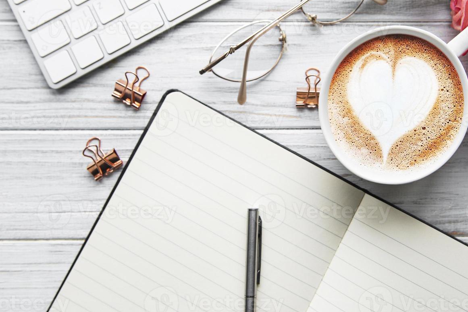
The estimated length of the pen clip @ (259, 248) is 4.2 centimetres.
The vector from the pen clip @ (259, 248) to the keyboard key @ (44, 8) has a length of 20.0 centimetres.
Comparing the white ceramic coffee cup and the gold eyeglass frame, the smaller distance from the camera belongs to the white ceramic coffee cup.
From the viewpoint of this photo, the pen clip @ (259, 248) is 30.6 centimetres away.
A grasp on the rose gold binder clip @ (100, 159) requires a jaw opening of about 2.2 centimetres.
